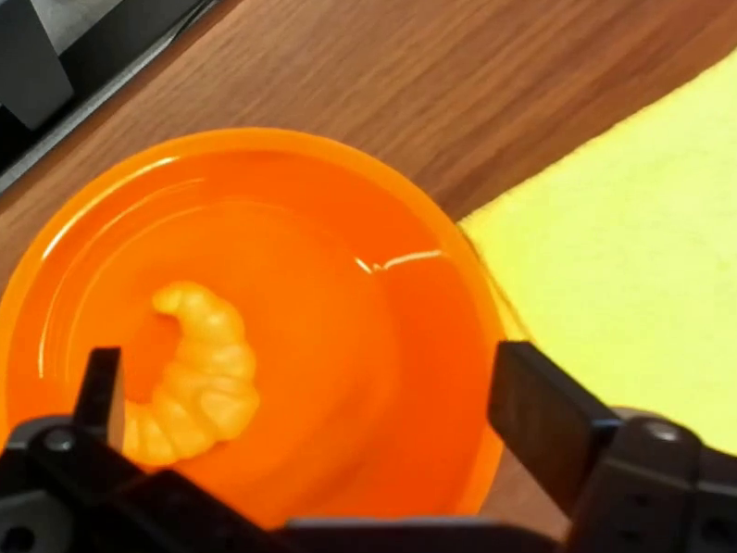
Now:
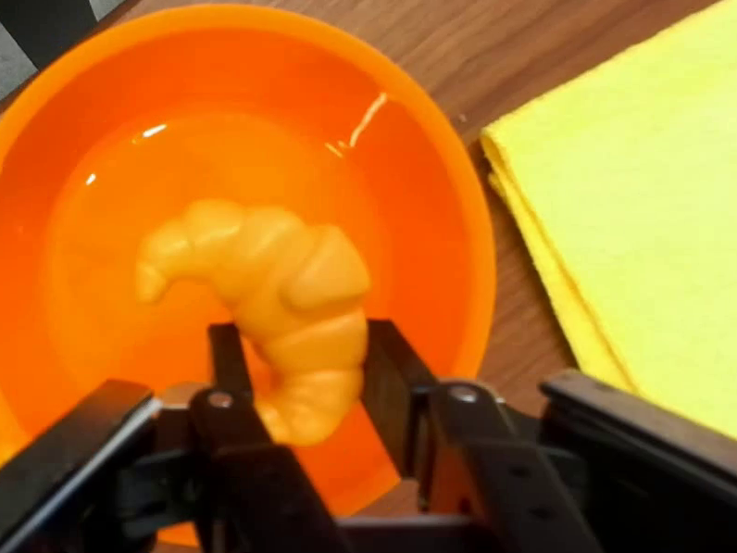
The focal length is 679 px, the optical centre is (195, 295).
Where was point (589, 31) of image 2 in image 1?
[551, 123]
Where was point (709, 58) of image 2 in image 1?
[663, 149]
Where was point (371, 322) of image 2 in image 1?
moved
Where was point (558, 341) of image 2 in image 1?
hidden
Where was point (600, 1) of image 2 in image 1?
[560, 94]
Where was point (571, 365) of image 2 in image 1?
hidden
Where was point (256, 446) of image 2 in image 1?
on the gripper
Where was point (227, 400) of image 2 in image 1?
on the gripper
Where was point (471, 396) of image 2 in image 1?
on the gripper
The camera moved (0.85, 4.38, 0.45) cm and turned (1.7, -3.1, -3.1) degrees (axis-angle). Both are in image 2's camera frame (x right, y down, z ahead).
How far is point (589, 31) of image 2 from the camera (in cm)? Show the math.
Match in image 1: (551, 123)
Lens distortion: small
Corrected for the turn = (551, 123) rotated by (-1.7, 3.1, 3.1) degrees = (605, 160)
Disparity in y = 160 − 31 = 129 px
Pixels from centre = 160 − 295 = -135 px
Depth = (focal length × move down − pixels from centre × move ahead) ÷ disparity = (679 × 4.38 − (-135) × 0.45) ÷ 129 = (2974.02 − (-60.75)) ÷ 129 = 3034.77 ÷ 129 = 23.5 cm
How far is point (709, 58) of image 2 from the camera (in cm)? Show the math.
Match in image 1: (663, 149)
Lens distortion: small
Corrected for the turn = (663, 149) rotated by (-1.7, 3.1, 3.1) degrees = (724, 192)
Disparity in y = 192 − 58 = 134 px
Pixels from centre = 192 − 295 = -103 px
Depth = (focal length × move down − pixels from centre × move ahead) ÷ disparity = (679 × 4.38 − (-103) × 0.45) ÷ 134 = (2974.02 − (-46.35)) ÷ 134 = 3020.37 ÷ 134 = 22.5 cm
